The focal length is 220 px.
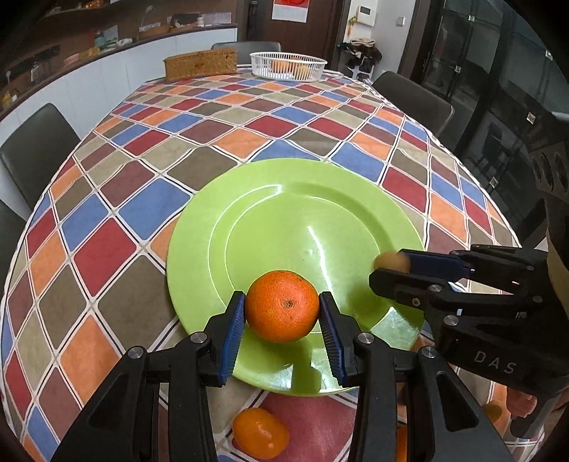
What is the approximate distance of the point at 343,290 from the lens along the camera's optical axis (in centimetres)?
16.2

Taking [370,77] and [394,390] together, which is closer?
[394,390]

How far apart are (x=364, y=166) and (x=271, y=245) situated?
0.623ft

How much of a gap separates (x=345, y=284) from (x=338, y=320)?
0.259 feet

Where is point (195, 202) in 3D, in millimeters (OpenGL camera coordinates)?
(-76, 35, -180)

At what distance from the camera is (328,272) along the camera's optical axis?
0.17 m

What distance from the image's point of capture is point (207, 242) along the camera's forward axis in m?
0.17

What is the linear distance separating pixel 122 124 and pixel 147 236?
36.8 centimetres

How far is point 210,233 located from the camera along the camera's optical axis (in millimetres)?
171

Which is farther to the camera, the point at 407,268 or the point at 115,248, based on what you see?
the point at 115,248

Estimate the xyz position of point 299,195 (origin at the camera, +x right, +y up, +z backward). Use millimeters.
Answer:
(17, 46, -215)

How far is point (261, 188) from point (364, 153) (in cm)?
18.9

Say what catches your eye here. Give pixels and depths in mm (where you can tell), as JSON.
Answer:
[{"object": "small orange", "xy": [260, 437]}, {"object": "glass wall", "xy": [498, 71]}, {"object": "white basket", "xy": [288, 66], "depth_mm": 505}, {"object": "bare green plate", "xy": [292, 199], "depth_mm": 211}, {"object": "small brown rough-skinned fruit", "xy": [391, 261], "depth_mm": 142}, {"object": "woven box", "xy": [201, 64], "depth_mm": 515}]

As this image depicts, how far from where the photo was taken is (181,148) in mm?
266

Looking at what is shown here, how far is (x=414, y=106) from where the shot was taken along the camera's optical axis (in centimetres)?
48.4

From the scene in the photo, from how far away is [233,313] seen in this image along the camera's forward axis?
94 mm

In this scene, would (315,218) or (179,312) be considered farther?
(315,218)

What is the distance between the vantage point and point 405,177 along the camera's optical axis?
0.28 metres
